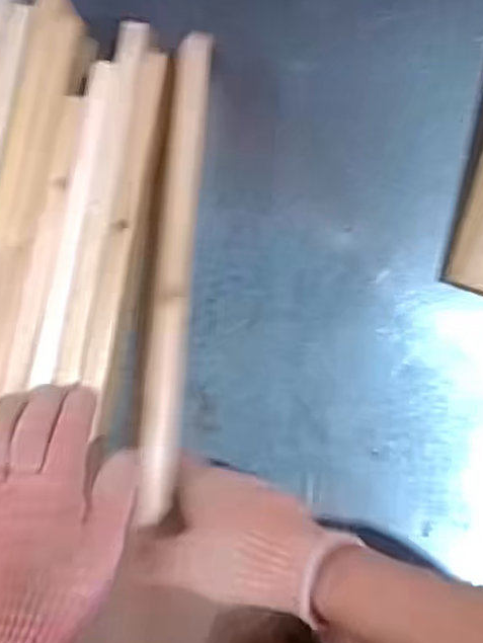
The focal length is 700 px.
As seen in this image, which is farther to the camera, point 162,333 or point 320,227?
point 320,227

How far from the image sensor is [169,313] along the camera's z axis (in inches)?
20.93

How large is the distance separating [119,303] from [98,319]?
2.0 centimetres

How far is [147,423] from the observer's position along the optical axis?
1.714ft

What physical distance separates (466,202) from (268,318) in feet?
0.638

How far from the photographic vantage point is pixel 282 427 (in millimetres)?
570

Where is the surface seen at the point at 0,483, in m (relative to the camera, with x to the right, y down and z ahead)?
(-0.157, 0.105, 0.477)

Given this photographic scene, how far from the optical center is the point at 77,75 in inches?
22.31

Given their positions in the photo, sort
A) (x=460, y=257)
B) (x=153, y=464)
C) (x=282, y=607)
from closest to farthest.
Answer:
1. (x=282, y=607)
2. (x=153, y=464)
3. (x=460, y=257)

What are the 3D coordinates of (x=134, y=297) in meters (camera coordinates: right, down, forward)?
(-0.086, -0.021, 0.576)

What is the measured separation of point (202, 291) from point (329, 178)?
149 millimetres

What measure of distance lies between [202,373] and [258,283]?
8.9 centimetres

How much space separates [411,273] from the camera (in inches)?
22.77

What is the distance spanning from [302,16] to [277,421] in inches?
13.90

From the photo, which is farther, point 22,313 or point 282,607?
point 22,313

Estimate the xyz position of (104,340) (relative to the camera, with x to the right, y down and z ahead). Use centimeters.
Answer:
(-10.2, 1.4, 53.8)

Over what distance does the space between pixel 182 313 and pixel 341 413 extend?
155 millimetres

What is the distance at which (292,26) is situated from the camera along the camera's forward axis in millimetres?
606

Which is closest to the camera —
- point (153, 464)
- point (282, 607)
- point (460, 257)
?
point (282, 607)

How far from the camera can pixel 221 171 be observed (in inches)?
24.16

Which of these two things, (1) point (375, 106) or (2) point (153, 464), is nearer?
(2) point (153, 464)

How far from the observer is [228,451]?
56.7 centimetres

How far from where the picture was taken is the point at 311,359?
1.892 ft
